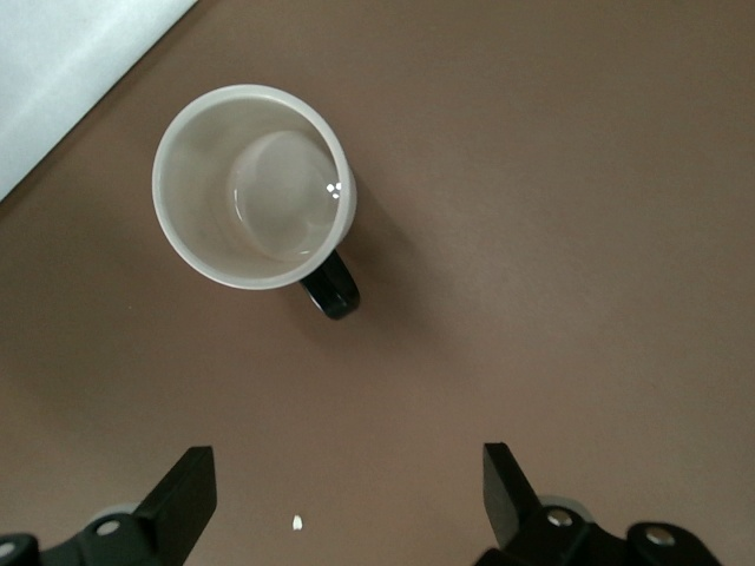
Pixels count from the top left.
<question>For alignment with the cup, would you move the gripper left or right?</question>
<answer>Left</answer>
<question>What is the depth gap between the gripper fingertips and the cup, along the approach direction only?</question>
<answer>Roughly 15.5 cm</answer>
